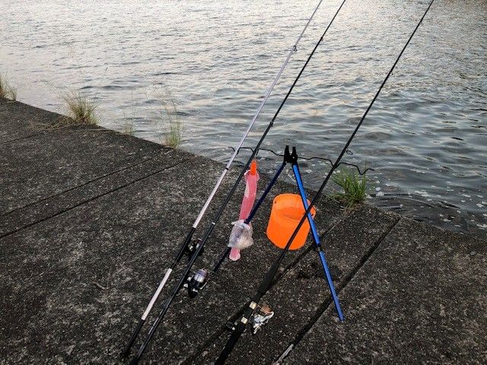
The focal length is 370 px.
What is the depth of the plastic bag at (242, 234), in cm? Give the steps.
Edge pixels: (240, 219), (240, 250)
Physical size ≈ 20.6 cm
Size in the image = 250 − 219 = 31 px
Depth = focal length × physical size / size in the image = 370 × 20.6 / 31 = 245.9 cm
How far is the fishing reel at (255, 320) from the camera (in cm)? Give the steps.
Edge pixels: (226, 330), (270, 308)
Physical size ≈ 28.6 cm
Size in the image = √((270 − 226)² + (330 − 308)²) = 49 px
Depth = focal length × physical size / size in the image = 370 × 28.6 / 49 = 216.0 cm
